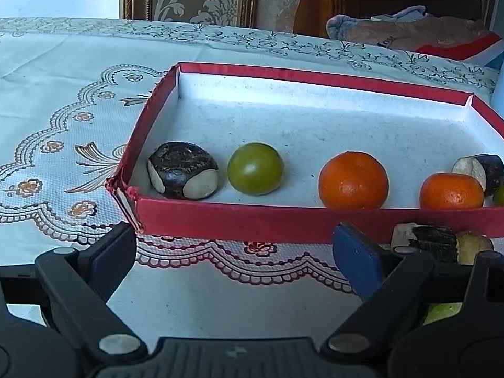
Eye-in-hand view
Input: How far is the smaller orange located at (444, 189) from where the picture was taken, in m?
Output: 0.217 m.
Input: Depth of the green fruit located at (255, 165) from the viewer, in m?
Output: 0.236 m.
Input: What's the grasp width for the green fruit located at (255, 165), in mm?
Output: 35 mm.
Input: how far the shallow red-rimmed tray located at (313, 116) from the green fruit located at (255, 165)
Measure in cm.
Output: 13.9 cm.
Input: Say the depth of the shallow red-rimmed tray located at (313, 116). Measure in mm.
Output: 356 mm.
